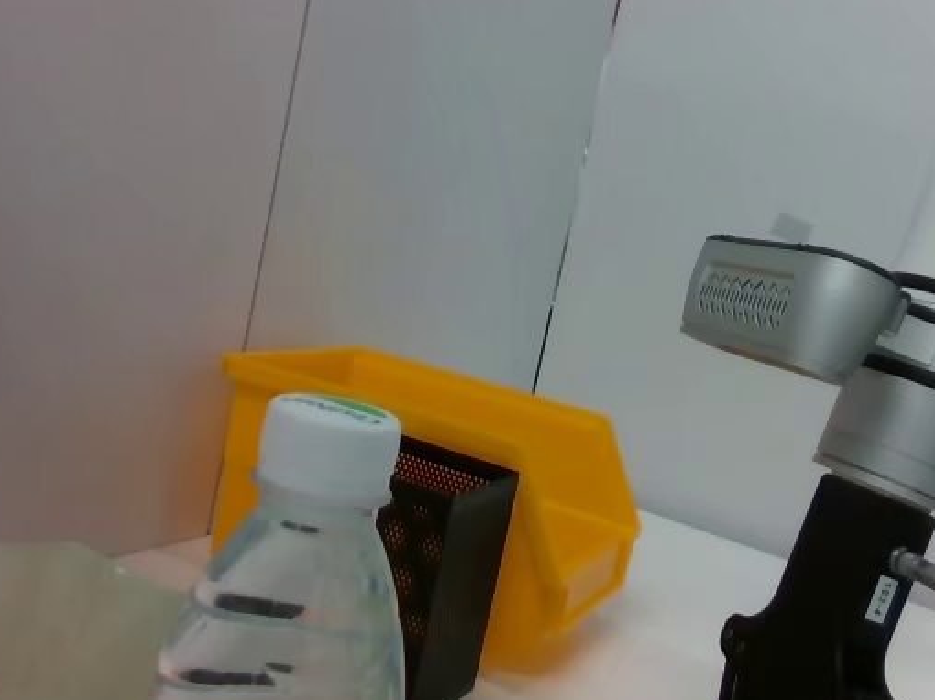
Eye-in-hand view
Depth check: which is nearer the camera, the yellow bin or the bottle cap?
bottle cap
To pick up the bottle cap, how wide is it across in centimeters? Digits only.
3.1
